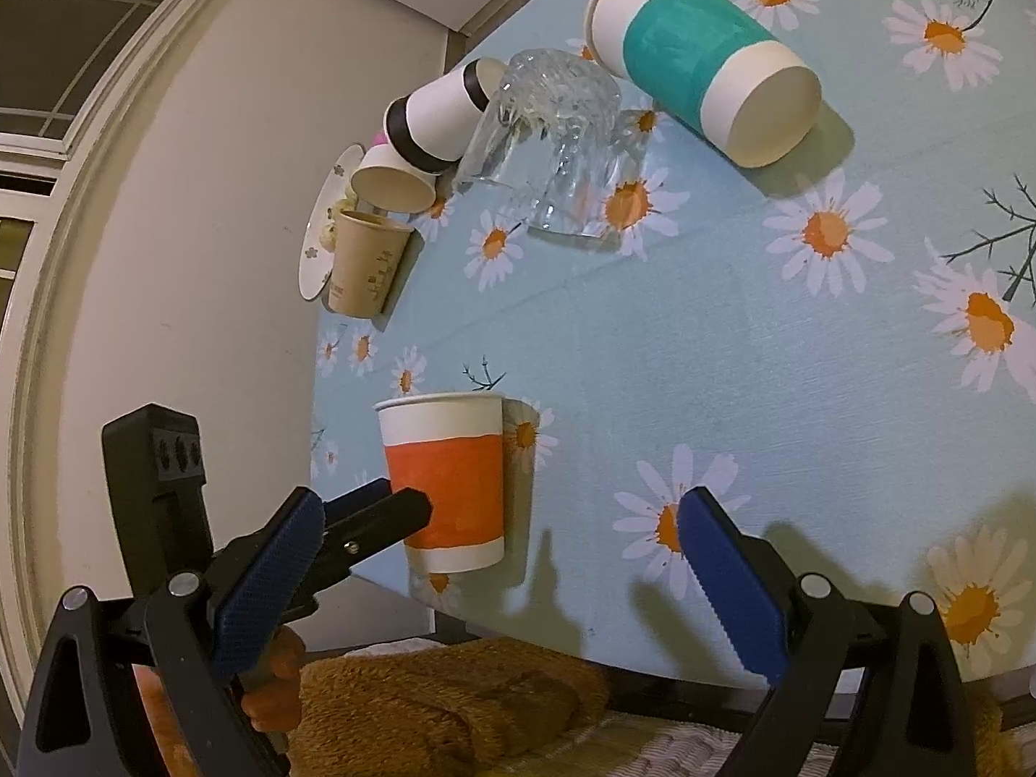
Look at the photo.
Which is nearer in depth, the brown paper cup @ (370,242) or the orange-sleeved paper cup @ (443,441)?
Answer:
orange-sleeved paper cup
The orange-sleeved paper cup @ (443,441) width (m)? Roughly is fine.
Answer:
0.06
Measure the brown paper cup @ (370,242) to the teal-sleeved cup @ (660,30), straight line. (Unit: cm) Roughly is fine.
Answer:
28
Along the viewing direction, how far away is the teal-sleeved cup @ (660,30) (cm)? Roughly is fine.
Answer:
13
